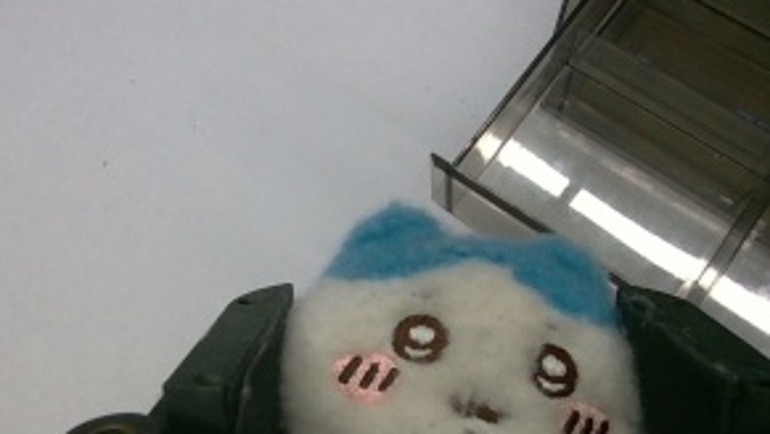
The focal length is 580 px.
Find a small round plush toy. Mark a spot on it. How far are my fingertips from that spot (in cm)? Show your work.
Where the fingertips would meet: at (448, 334), depth ≈ 11.2 cm
Small round plush toy: at (456, 385), depth ≈ 8.2 cm
Forward = object depth - fingertip depth = 8.2 - 11.2 = -3.0 cm
Right of the fingertips ≈ -0.1 cm
Down from the fingertips ≈ 0.5 cm
Distance = √(forward² + right² + down²) = √((-3.0)² + (-0.1)² + 0.5²) = 3.0 cm
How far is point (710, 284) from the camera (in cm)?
20.0
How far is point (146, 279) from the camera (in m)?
0.208
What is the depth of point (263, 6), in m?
0.246
